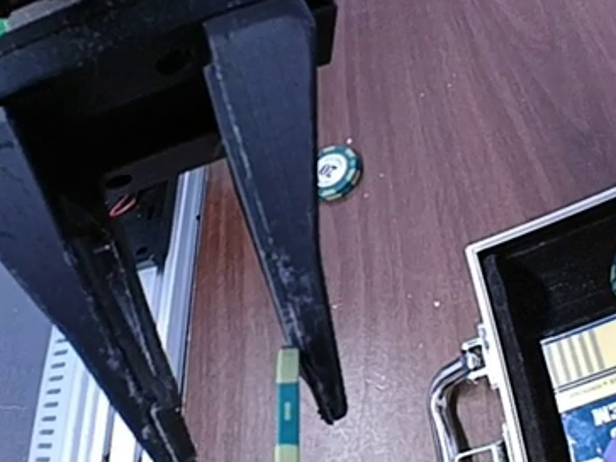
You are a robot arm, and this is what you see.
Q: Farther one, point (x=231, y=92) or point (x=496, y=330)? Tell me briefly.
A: Point (x=496, y=330), I'd say.
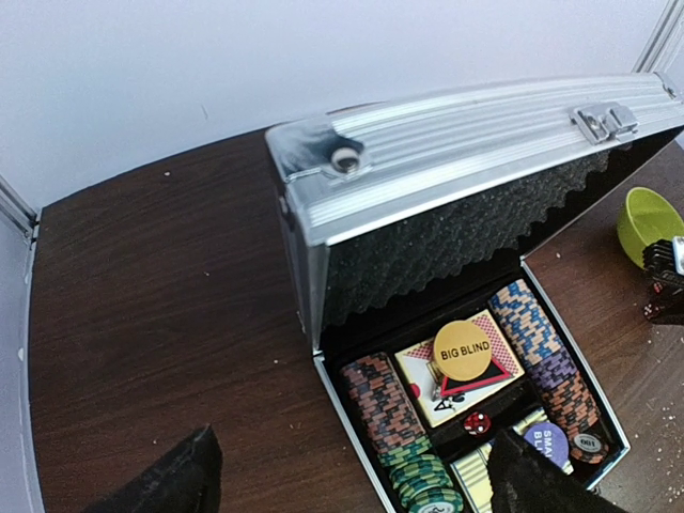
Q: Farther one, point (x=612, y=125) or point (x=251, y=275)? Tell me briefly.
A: Point (x=251, y=275), I'd say.
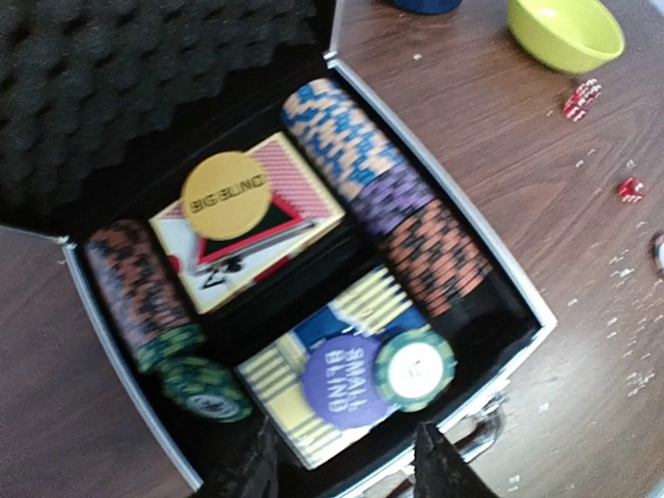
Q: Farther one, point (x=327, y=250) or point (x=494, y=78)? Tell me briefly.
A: Point (x=494, y=78), I'd say.
